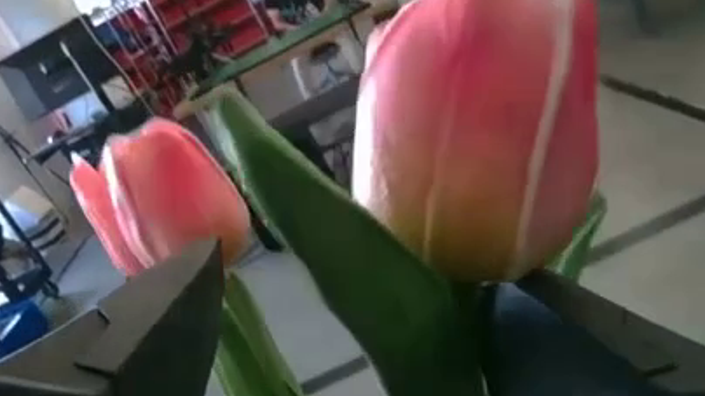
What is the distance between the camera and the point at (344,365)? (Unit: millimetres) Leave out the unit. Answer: 2094
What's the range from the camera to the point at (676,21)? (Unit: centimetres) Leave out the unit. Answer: 329.6
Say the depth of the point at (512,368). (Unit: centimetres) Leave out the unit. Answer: 8.9
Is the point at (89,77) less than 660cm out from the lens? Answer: Yes.
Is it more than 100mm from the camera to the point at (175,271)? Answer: No.
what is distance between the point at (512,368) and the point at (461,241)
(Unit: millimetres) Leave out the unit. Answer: 23
